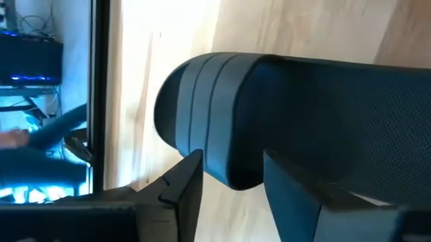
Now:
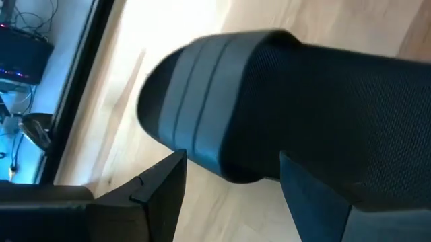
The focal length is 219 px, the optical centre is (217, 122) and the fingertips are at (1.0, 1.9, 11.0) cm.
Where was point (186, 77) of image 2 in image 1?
[190, 95]
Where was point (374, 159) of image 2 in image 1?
[364, 160]
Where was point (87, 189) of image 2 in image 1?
[132, 189]
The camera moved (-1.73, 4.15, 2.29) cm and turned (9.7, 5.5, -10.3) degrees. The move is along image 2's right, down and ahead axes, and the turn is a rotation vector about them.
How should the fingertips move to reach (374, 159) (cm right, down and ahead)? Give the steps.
Same point in image 1: (364, 160)
Lens distortion: small
With the camera's turn undone = (364, 160) rotated by (-9.7, -5.5, 10.3) degrees = (330, 221)
Disparity in y = 221 − 159 = 62 px
Pixels from centre = 221 − 122 = 99 px
Depth = (focal length × move down − pixels from centre × move ahead) / disparity = (219 × 4.15 − 99 × 2.29) / 62 = (908.85 − 226.71) / 62 = 682.14 / 62 = 11.0 cm
Right of the camera = (x − centre x) × depth / focal length = (374 − 217) × 11.0 / 219 = 7.9 cm
Down from the camera = (y − centre y) × depth / focal length = (159 − 122) × 11.0 / 219 = 1.9 cm
Offset = (right, down, depth) − fingertips = (7.9, 1.9, 11.0) − (1.0, 1.9, 11.0) = (6.9, 0.0, 0.0) cm
Between the fingers? no
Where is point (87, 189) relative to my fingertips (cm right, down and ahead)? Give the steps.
Same point in image 1: (132, 189)
Lens distortion: small
With the camera's turn undone = (132, 189) rotated by (-9.7, -5.5, 10.3) degrees = (85, 216)
Disparity in y = 216 − 189 = 27 px
Pixels from centre = 216 − 122 = 94 px
Depth = (focal length × move down − pixels from centre × move ahead) / disparity = (219 × 4.15 − 94 × 2.29) / 27 = (908.85 − 215.26) / 27 = 693.59 / 27 = 25.7 cm
Right of the camera ≈ -15.4 cm
Down from the camera ≈ 8.0 cm
Offset = (right, down, depth) − fingertips = (-15.4, 8.0, 25.7) − (1.0, 1.9, 11.0) = (-16.4, 6.1, 14.7) cm
Between the fingers? no
